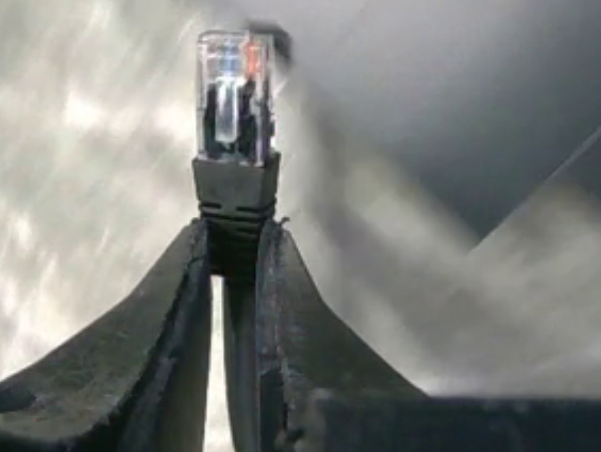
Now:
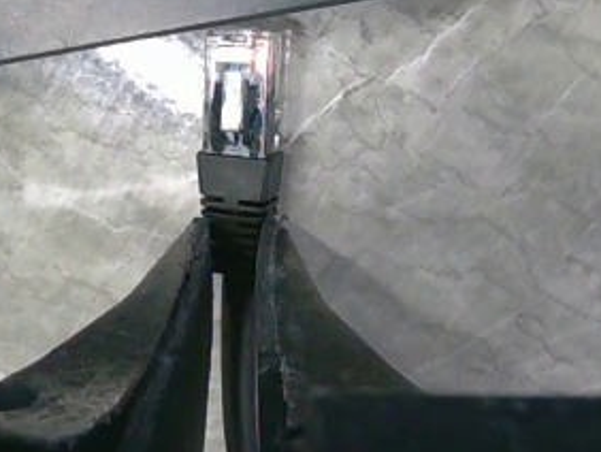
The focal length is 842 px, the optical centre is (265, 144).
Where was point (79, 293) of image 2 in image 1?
[103, 198]
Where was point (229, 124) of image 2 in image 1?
moved
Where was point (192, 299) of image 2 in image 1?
on the gripper
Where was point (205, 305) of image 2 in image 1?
on the gripper
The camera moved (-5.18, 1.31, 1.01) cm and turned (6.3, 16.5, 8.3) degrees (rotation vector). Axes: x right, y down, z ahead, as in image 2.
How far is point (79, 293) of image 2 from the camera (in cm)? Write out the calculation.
Match in image 1: (103, 198)
Lens distortion: small
With the camera's turn undone = (103, 198) rotated by (-6.3, -16.5, -8.3) degrees = (-157, 348)
Shift in x = -157 - 79 = -236 px
Pixels from centre = -157 - 265 = -422 px
Depth = (focal length * move right - pixels from centre * move ahead) / shift = (842 * (-5.18) - (-422) * 1.01) / (-236) = (-4361.56 - (-426.22)) / (-236) = -3935.34 / (-236) = 16.7 cm
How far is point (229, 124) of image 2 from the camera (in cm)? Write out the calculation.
Match in image 1: it moved, so can't triangulate
Depth: about 14.5 cm
